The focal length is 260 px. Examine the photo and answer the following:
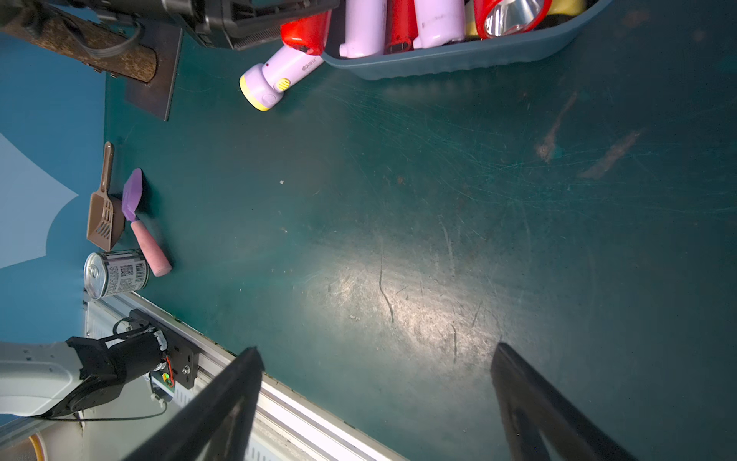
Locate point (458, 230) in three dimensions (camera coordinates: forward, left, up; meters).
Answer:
(0.262, -0.093, -0.007)

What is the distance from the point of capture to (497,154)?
245 millimetres

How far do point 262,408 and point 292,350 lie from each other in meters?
0.107

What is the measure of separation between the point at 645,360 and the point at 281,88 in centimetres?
43.5

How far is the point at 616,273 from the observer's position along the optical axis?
8.39 inches

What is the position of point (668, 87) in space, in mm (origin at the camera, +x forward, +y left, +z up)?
(196, -230, 96)

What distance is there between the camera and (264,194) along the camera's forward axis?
1.198ft

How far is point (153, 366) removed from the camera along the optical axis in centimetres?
44.3

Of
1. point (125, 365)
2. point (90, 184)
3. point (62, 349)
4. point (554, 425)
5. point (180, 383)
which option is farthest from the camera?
point (90, 184)

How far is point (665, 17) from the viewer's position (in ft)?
0.638

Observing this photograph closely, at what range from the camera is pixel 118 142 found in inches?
20.34

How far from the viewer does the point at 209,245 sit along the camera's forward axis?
416 mm

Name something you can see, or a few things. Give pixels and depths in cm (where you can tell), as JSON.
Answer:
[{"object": "red flashlight", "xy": [306, 33], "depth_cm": 20.9}, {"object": "yellow head ring", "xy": [249, 95]}]

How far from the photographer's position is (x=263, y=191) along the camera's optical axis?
365 mm

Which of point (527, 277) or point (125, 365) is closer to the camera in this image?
point (527, 277)

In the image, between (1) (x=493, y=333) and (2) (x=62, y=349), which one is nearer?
(1) (x=493, y=333)

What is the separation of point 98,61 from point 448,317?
0.593 m

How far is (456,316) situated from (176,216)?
0.472 m
